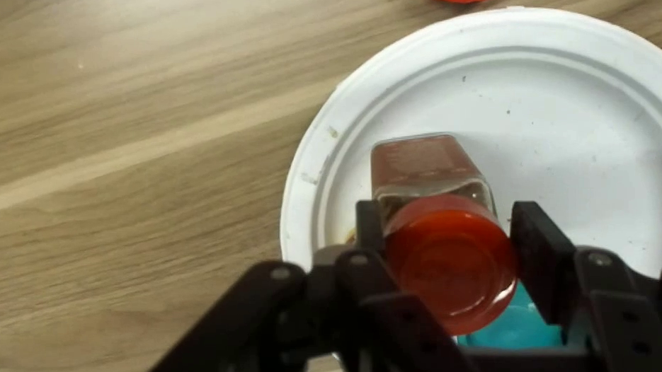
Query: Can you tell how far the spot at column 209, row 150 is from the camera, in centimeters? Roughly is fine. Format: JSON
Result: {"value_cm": 27}
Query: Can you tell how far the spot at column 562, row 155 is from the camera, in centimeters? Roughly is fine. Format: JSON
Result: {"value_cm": 25}
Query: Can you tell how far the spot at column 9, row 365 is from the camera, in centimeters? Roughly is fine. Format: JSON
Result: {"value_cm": 33}
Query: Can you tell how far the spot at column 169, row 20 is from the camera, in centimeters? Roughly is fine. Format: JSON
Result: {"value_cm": 25}
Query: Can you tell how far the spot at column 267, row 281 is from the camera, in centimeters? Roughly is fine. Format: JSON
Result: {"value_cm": 12}
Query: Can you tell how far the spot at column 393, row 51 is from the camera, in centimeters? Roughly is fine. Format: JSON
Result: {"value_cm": 22}
